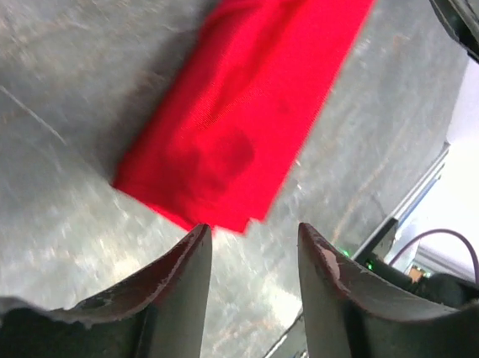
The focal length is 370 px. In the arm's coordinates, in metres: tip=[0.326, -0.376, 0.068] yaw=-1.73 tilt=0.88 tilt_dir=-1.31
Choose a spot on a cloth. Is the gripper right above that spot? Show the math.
Cloth: pixel (205, 165)
Spot straight below the gripper: (216, 209)
Gap right in the picture ≈ 0.001 m
Gap up in the picture ≈ 0.019 m
Picture right, in the arm's axes = (cos(yaw), sin(yaw)) = (cos(-1.73), sin(-1.73)) = (-0.159, -0.987)
Picture up, in the arm's axes = (-sin(yaw), cos(yaw)) = (0.987, -0.159)
Move = gap right × picture right + gap up × picture up = 0.001 × (-0.159, -0.987) + 0.019 × (0.987, -0.159) = (0.019, -0.004) m
Goal = tip + move = (0.326, -0.376) + (0.019, -0.004) = (0.345, -0.380) m
Length of the move = √(0.019² + (-0.004)²) = 0.019 m
Lined up (within 0.02 m)? 0.019 < 0.02, so yes
